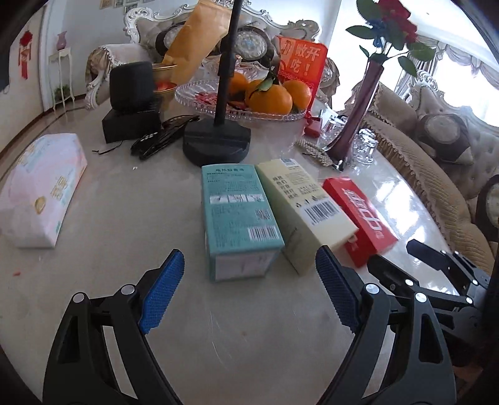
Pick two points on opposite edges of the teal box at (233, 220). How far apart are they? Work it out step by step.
Actual span ~ 4.5 cm
Endpoints: (205, 224), (273, 216)
Apparent span = sqrt((273 - 205)**2 + (224 - 216)**2) = 68 px
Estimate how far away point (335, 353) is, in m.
0.102
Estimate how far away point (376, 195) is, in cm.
26.3
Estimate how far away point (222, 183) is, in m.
0.142
